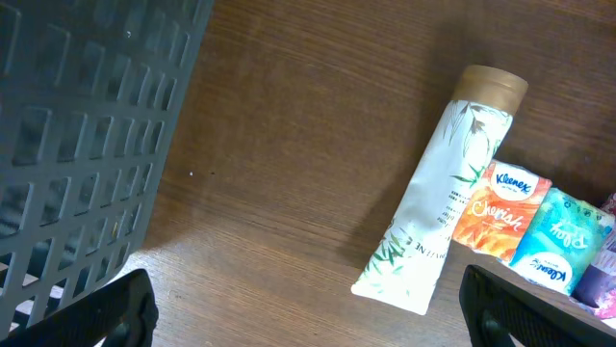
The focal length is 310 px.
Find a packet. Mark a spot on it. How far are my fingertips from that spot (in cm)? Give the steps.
Where the fingertips would meet: pixel (305, 284), depth ≈ 9.5 cm
Packet: pixel (510, 193), depth ≈ 25.3 cm
Forward = object depth - fingertip depth = 25.3 - 9.5 = 15.8 cm
Right of the fingertips ≈ 16.6 cm
Down from the fingertips ≈ -1.8 cm
Distance = sqrt(forward^2 + right^2 + down^2) = sqrt(15.8^2 + 16.6^2 + (-1.8)^2) = 23.0 cm
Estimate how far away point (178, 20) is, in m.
0.24
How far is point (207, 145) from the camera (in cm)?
30.5
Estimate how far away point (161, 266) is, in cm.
32.0
